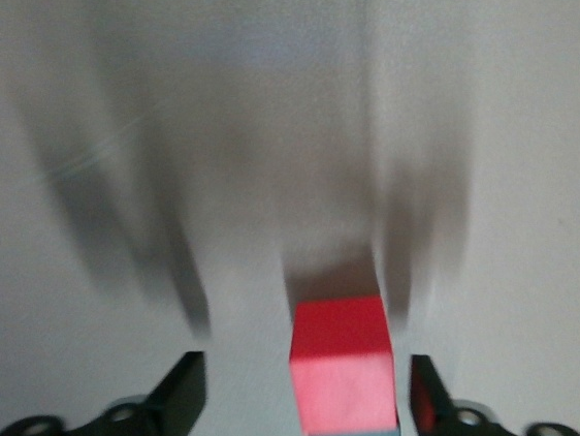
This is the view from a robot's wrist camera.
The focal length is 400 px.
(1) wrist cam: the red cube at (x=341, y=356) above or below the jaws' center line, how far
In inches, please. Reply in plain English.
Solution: About 1 inch up.
